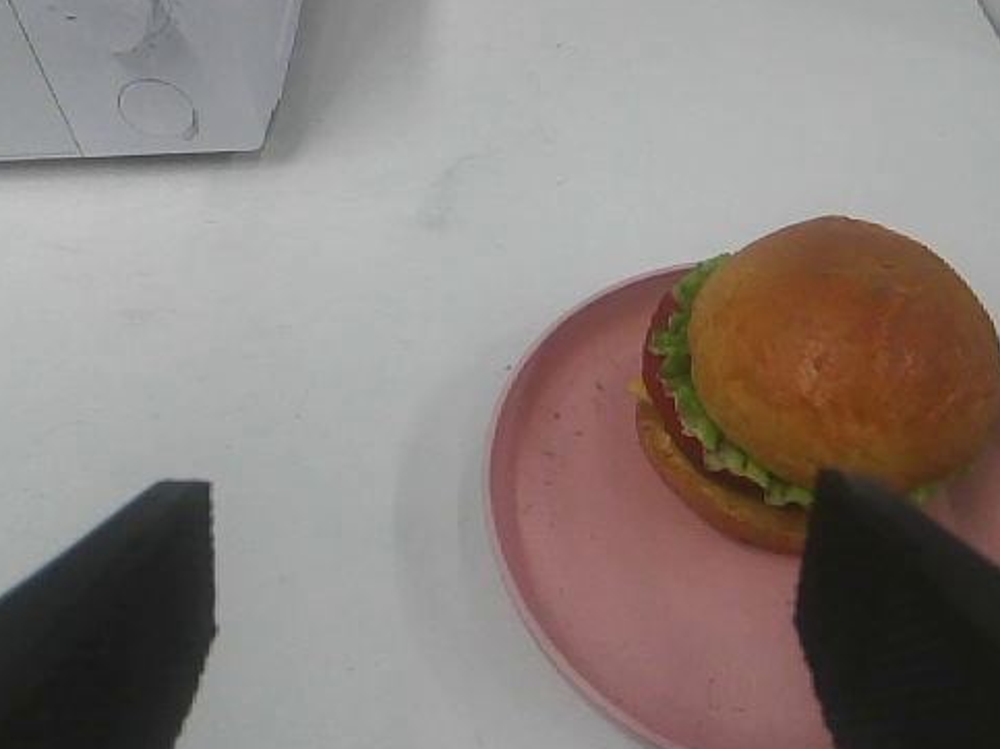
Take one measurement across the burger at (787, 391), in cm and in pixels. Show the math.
Physical span ≈ 12.5 cm
Edges: (646, 452), (981, 308)
Apparent span = √((981 - 646)² + (452 - 308)²) = 365 px
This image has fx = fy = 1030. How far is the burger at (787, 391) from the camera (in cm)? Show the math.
Distance from the camera = focal length · physical span / apparent span = 1030 · 12.5 / 365 = 35.3 cm
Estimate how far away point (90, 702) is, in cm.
8.7
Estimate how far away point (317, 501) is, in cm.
40.9
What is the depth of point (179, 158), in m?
0.547
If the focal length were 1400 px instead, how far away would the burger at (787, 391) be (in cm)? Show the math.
Distance from the camera = focal length · physical span / apparent span = 1400 · 12.5 / 365 = 47.9 cm
